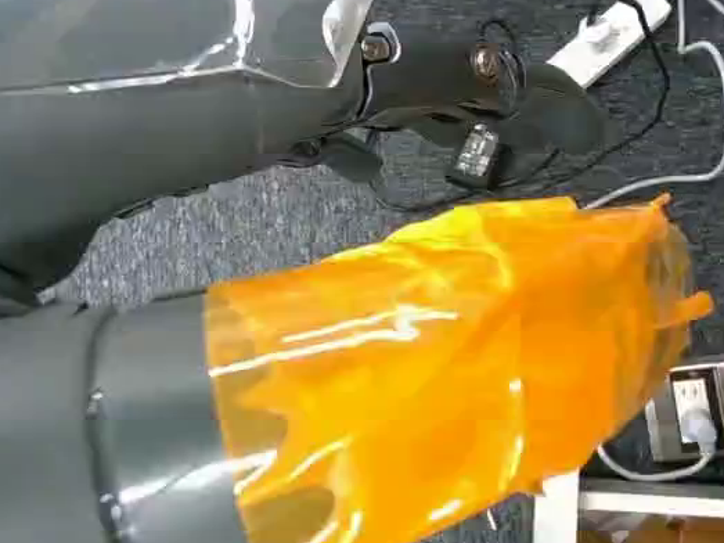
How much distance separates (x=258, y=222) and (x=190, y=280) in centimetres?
11.0

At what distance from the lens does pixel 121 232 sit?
0.81 metres

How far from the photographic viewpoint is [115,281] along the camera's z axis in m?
0.79

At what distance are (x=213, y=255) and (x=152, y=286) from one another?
0.08 m

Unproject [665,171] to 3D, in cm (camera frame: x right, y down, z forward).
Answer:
(38.3, -12.8, 70.5)

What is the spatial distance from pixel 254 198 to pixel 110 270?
0.20 m

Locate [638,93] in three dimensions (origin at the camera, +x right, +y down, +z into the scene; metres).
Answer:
(0.361, -0.234, 0.736)

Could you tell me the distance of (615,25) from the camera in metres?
0.74

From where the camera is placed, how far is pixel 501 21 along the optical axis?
0.79 metres

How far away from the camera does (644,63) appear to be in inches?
29.30

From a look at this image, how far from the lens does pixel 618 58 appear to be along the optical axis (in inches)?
28.85

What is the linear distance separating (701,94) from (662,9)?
0.411 feet

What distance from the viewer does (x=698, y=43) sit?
2.407 feet

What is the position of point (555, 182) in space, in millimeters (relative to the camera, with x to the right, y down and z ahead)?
(243, -112, 719)

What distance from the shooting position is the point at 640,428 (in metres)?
0.64

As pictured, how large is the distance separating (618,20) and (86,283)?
0.76 meters

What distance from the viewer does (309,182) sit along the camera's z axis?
0.79m
